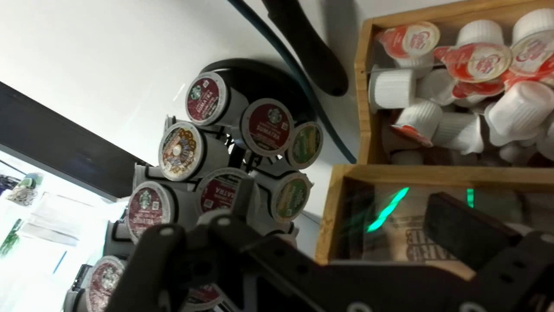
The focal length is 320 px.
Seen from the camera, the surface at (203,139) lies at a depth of 25.7cm.
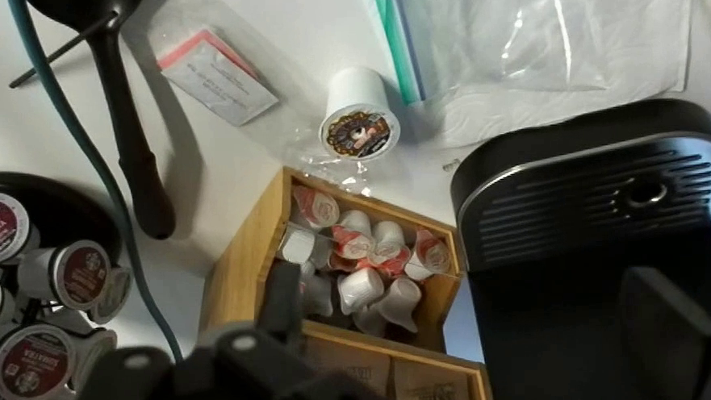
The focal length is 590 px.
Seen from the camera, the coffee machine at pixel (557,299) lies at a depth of 48.0cm.
